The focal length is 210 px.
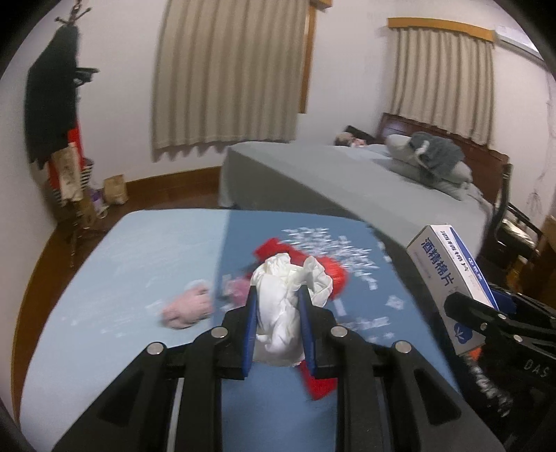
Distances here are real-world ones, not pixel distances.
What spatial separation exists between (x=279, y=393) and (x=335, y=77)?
122.37 inches

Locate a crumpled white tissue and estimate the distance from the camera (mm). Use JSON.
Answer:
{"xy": [285, 299], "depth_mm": 110}

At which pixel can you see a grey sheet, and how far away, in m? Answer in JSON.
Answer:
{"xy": [348, 177], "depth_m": 1.010}

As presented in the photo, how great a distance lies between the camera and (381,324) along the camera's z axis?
0.816 feet

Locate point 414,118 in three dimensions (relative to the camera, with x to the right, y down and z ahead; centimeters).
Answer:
(165.5, -144.0, 189.1)

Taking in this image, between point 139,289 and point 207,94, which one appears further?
point 207,94

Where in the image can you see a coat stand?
(59, 115)

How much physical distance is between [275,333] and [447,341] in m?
0.30

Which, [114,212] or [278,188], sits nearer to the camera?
[278,188]

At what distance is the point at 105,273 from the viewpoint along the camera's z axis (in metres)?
0.26

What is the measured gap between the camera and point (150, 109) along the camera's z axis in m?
1.38

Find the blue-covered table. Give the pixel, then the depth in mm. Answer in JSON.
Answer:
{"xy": [139, 264], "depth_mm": 296}

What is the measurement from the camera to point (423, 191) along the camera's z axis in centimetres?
108.8

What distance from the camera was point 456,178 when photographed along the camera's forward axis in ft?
3.50

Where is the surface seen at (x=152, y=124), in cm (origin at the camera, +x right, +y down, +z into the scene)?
(-112.9, -100.8, 146.7)

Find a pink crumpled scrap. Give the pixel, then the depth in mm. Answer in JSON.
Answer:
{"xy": [188, 309], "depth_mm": 208}

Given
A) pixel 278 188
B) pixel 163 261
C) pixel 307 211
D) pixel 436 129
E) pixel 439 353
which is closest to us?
pixel 439 353

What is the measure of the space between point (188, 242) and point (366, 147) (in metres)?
2.50

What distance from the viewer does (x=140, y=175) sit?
165.6cm

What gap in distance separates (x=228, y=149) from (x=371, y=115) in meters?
2.21

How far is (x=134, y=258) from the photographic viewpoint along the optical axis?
1.003 ft

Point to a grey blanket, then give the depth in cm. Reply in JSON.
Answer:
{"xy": [431, 156], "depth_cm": 107.9}

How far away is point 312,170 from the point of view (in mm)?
1033
